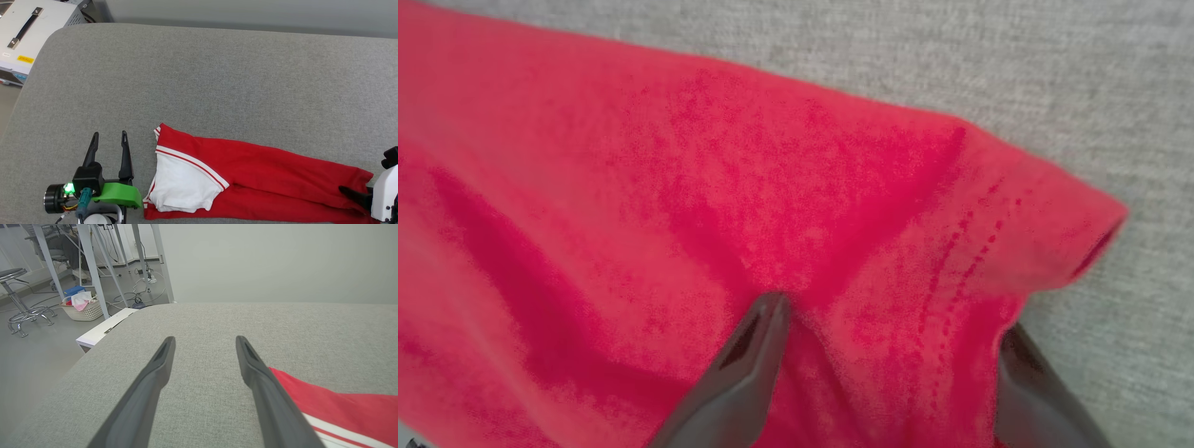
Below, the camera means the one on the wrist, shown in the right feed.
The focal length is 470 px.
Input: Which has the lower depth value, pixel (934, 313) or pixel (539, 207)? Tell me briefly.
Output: I'd say pixel (934, 313).
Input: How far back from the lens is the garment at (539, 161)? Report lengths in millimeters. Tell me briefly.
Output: It's 127 millimetres away.
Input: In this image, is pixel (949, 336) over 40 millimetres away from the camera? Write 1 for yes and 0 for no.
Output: 1
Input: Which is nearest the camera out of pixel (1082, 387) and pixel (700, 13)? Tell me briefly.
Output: Pixel (1082, 387) is closer.
